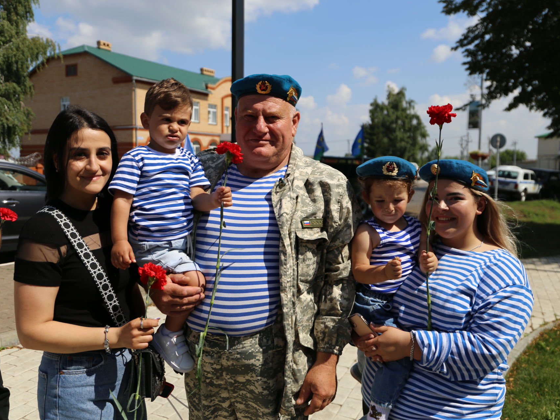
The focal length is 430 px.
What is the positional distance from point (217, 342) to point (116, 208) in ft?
2.74

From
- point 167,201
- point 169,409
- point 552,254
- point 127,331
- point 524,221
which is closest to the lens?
point 127,331

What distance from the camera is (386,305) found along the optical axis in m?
2.17

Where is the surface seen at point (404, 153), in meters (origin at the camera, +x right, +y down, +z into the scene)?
(14.29, -6.47, 49.32)

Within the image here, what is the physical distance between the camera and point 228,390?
7.45ft

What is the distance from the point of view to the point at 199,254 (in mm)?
2262

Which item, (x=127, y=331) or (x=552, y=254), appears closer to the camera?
(x=127, y=331)

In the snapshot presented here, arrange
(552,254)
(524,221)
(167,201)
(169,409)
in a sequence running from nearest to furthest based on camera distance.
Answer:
1. (167,201)
2. (169,409)
3. (552,254)
4. (524,221)

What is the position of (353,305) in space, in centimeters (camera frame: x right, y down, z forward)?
(40, 51, 232)

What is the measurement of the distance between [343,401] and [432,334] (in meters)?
2.37

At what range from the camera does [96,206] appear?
2.06m

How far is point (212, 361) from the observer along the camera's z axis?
87.7 inches

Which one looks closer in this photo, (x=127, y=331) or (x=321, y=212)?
(x=127, y=331)

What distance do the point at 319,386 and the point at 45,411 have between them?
1.25 meters

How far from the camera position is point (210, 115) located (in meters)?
36.6

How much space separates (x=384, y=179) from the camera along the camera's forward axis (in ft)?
7.23

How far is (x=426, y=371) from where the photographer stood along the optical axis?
1.97m

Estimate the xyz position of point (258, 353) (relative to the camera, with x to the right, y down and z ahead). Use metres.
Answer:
(-0.11, 0.72, 2.18)

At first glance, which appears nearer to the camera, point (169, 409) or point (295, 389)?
point (295, 389)

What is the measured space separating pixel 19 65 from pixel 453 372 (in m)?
22.8

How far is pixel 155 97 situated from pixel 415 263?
1578 millimetres

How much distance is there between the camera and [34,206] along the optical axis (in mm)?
8549

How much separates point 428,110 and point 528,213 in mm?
18735
